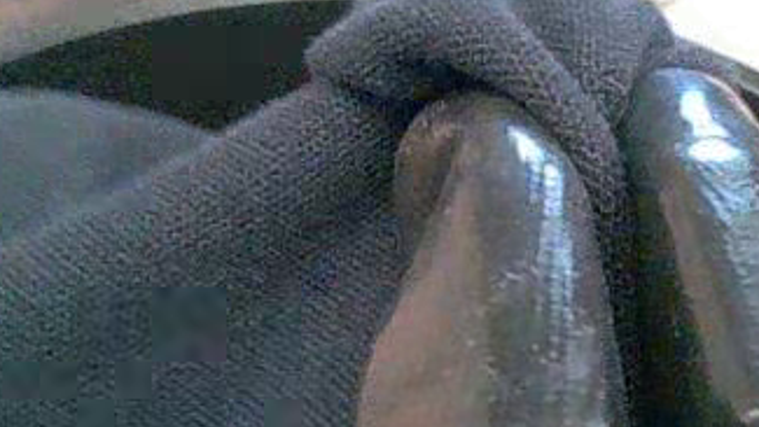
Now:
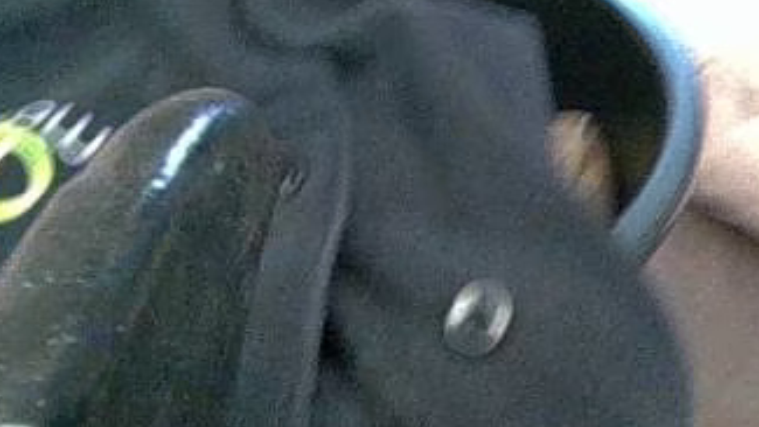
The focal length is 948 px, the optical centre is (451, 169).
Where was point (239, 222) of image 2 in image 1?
on the gripper
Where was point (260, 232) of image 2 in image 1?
on the gripper
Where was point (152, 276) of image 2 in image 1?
on the gripper
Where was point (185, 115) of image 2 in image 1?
on the gripper
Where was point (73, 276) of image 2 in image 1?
on the gripper
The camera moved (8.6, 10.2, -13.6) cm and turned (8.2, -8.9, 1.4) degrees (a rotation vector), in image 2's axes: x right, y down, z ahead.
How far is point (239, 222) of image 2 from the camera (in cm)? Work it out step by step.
In image 1: it moves with the camera, so can't triangulate
Depth by eye ≈ 8.9 cm
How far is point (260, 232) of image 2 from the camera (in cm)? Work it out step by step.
In image 1: it moves with the camera, so can't triangulate
Depth by eye ≈ 9.7 cm
